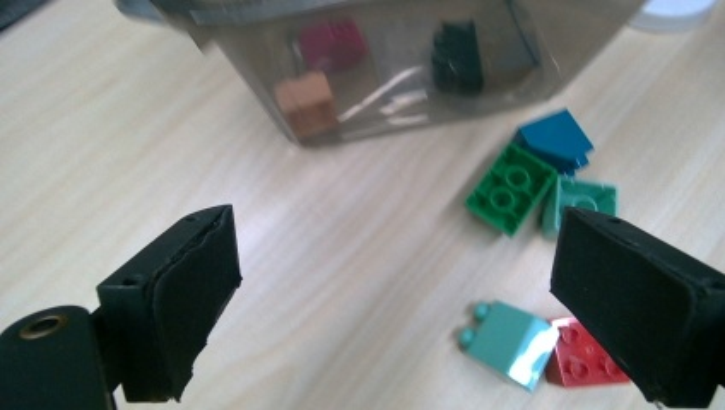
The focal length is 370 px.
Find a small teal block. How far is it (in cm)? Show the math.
Location: (510, 342)
Edges: (474, 318), (546, 361)
Apparent size = sqrt((546 - 474)^2 + (361 - 318)^2) = 84 px
Real size ≈ 4.3 cm
Distance from the camera = focal length * real size / apparent size = 370 * 4.3 / 84 = 18.9 cm
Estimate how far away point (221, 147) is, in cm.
25.4
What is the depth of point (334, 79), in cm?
17.9
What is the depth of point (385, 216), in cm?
22.9
